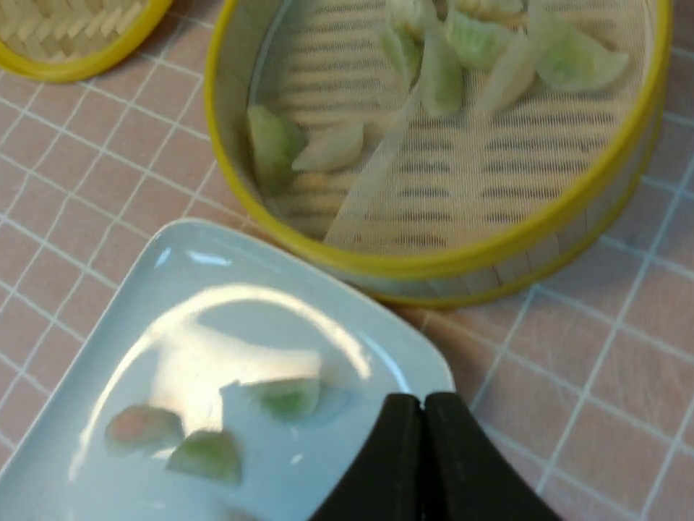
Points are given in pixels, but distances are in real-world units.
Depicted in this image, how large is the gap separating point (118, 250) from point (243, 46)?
0.17 metres

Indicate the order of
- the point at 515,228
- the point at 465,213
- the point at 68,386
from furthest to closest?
1. the point at 68,386
2. the point at 465,213
3. the point at 515,228

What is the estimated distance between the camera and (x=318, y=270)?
15.19 inches

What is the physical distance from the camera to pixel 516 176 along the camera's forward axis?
0.35 m

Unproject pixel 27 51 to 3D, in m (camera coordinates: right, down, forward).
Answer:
(-0.262, -0.172, 0.569)

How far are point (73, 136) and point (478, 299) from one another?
1.151 ft

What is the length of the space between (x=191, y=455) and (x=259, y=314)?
0.09 meters

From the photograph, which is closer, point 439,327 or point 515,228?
point 515,228

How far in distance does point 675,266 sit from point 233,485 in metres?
0.27

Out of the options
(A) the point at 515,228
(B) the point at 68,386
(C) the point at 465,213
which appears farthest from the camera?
(B) the point at 68,386

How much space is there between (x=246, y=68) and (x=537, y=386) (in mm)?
260

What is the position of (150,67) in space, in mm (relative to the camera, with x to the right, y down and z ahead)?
(-150, -149, 525)

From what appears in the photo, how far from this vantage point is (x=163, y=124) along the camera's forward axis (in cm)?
50.0

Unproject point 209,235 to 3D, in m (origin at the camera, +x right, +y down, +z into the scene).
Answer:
(-0.087, -0.016, 0.424)

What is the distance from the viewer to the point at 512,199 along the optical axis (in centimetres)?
34.3

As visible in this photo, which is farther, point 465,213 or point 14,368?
point 14,368

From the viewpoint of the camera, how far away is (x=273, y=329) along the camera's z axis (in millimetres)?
399

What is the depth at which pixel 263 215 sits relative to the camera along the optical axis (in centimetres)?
35.4

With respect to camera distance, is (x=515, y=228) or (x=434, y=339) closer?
(x=515, y=228)

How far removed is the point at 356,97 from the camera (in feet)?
1.33

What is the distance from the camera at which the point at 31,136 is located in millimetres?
546

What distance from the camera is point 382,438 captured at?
0.314 ft

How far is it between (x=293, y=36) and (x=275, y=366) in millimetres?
215
